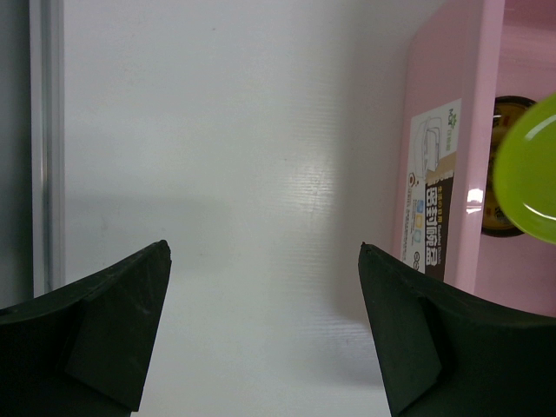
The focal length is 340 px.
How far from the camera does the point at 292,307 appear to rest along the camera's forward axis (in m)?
0.36

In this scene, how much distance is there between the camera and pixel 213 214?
339 mm

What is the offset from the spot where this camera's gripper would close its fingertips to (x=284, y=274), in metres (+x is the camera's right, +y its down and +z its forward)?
(0.010, 0.050, 0.206)

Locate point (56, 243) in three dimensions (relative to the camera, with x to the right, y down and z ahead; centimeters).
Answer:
(-21.6, 3.3, 32.3)

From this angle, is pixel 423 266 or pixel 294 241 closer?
pixel 423 266

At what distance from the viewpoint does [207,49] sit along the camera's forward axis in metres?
0.33

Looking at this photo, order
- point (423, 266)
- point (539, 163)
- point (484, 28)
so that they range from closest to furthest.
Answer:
point (484, 28) < point (423, 266) < point (539, 163)

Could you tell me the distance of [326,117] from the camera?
0.35 m

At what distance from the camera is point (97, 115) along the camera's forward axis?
1.034ft

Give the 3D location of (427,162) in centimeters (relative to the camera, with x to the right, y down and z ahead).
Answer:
(12.9, -4.0, 29.9)

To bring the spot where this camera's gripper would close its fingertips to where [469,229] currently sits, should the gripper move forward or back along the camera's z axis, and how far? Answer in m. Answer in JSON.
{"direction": "forward", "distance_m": 0.076}

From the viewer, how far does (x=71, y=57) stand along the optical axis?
0.31 metres

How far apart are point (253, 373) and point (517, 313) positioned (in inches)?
13.16

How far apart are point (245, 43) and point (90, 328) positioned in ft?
1.02

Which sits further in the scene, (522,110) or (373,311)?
(522,110)

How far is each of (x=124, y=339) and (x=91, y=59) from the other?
0.988 ft

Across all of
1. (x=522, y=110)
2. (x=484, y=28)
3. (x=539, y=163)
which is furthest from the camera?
(x=522, y=110)

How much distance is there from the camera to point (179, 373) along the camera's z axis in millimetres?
348

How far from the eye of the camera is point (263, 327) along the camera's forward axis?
1.172ft

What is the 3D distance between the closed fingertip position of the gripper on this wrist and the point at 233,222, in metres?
0.20

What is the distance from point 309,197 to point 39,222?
26.6 centimetres

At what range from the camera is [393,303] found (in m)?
0.11

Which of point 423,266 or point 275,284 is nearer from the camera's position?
point 423,266

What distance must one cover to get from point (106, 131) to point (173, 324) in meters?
0.20

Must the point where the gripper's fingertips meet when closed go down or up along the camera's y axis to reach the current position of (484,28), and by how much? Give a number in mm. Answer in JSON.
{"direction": "up", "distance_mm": 133}

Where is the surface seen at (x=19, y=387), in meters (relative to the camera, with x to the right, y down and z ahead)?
(-0.048, 0.033, 0.062)

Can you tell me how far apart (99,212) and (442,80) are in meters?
0.33
